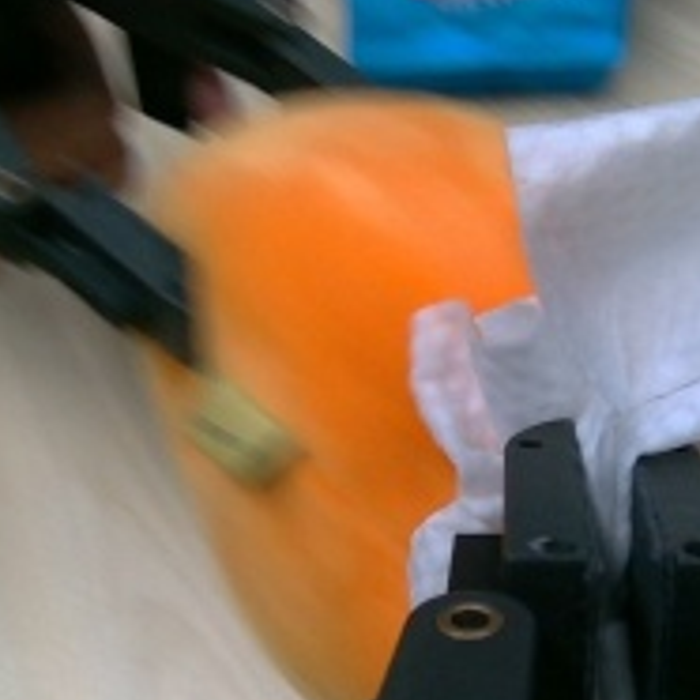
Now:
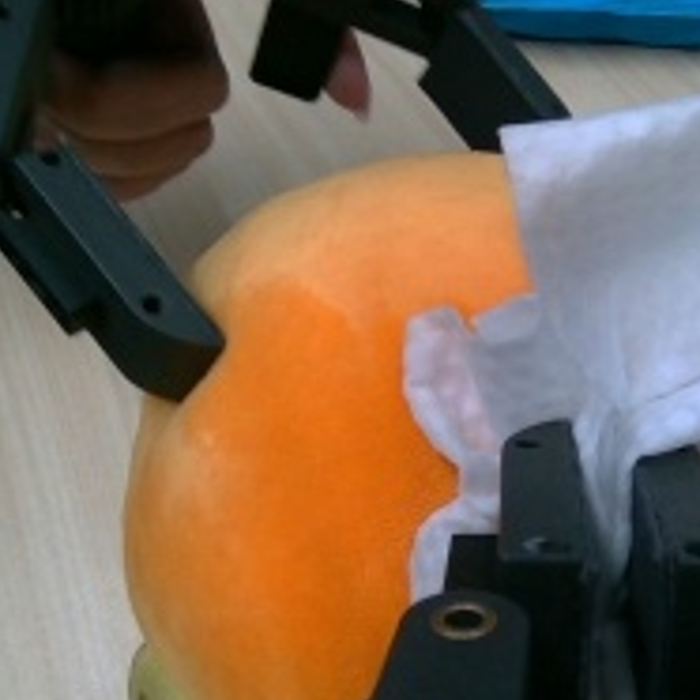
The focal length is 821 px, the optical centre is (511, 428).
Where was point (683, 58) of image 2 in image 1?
[572, 99]
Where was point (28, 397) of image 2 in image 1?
out of view
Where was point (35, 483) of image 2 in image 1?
out of view
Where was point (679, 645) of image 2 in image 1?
on the gripper
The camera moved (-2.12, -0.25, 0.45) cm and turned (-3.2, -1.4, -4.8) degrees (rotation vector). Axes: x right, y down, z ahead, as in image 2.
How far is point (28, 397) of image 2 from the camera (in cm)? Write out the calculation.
In image 1: out of view, so can't triangulate
Estimated depth: about 23.3 cm
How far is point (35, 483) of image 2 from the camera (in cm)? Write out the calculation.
In image 1: out of view, so can't triangulate
Estimated depth: about 21.7 cm
